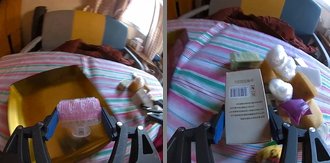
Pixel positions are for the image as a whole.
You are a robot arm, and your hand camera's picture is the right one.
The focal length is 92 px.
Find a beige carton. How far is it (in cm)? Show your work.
Pixel: (245, 97)
Opposite edges: (224, 109), (266, 105)
Apparent span = √((266 − 224)² + (109 − 105)²) = 42 px
True span ≈ 5.1 cm
Depth = focal length × true span ÷ apparent span = 92 × 5.1 ÷ 42 = 11.2 cm
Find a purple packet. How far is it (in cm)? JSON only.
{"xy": [297, 109], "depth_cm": 13.9}
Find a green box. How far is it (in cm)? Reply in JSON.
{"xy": [245, 59], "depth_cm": 20.4}
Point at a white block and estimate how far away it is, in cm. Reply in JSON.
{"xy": [310, 75], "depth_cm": 21.8}
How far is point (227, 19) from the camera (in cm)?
42.6
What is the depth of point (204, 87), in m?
0.182
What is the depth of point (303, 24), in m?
0.596
